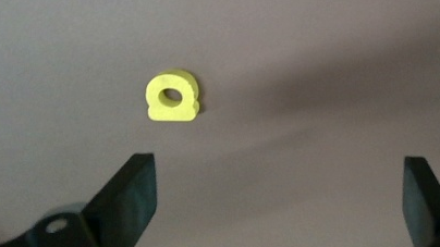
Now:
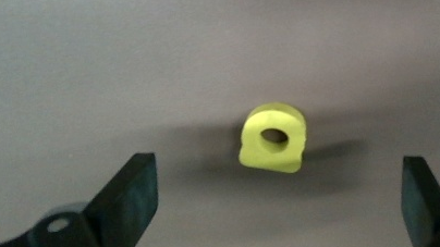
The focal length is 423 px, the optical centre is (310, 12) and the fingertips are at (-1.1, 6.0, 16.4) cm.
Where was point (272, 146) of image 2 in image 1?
[171, 102]
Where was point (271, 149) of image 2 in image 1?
[170, 104]
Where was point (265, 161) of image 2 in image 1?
[167, 114]
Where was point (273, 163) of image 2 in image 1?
[174, 115]
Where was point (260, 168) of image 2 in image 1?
[164, 120]
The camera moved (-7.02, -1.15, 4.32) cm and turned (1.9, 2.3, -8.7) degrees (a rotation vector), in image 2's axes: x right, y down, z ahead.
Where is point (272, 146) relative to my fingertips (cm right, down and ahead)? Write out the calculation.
Same point in image 1: (171, 102)
Lens distortion: small
With the camera's turn undone = (171, 102) rotated by (-1.9, -2.3, 8.7) degrees = (138, 94)
Disparity in x = 138 - 272 = -134 px
Pixels from centre = 138 - 310 = -172 px
Depth = (focal length × move right - pixels from centre × move ahead) / disparity = (423 × (-7.02) - (-172) × 4.32) / (-134) = (-2969.46 - (-743.04)) / (-134) = -2226.42 / (-134) = 16.6 cm
Right of the camera = (x - centre x) × depth / focal length = (272 - 310) × 16.6 / 423 = -1.5 cm
Down from the camera = (y - centre y) × depth / focal length = (146 - 12) × 16.6 / 423 = 5.3 cm
Offset = (right, down, depth) - fingertips = (-1.5, 5.3, 16.6) - (-1.1, 6.0, 16.4) = (-0.4, -0.7, 0.2) cm
Would the fingertips close on that exact spot? yes
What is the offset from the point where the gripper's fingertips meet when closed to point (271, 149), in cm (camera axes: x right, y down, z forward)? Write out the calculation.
Same point in image 1: (170, 104)
Lens distortion: small
With the camera's turn undone = (170, 104) rotated by (-1.9, -2.3, 8.7) degrees = (136, 96)
Disparity in x = 136 - 271 = -135 px
Pixels from centre = 136 - 310 = -174 px
Depth = (focal length × move right - pixels from centre × move ahead) / disparity = (423 × (-7.02) - (-174) × 4.32) / (-135) = (-2969.46 - (-751.68)) / (-135) = -2217.78 / (-135) = 16.4 cm
Right of the camera = (x - centre x) × depth / focal length = (271 - 310) × 16.4 / 423 = -1.5 cm
Down from the camera = (y - centre y) × depth / focal length = (149 - 12) × 16.4 / 423 = 5.3 cm
Offset = (right, down, depth) - fingertips = (-1.5, 5.3, 16.4) - (-1.1, 6.0, 16.4) = (-0.4, -0.7, 0.0) cm
Would the fingertips close on that exact spot? yes
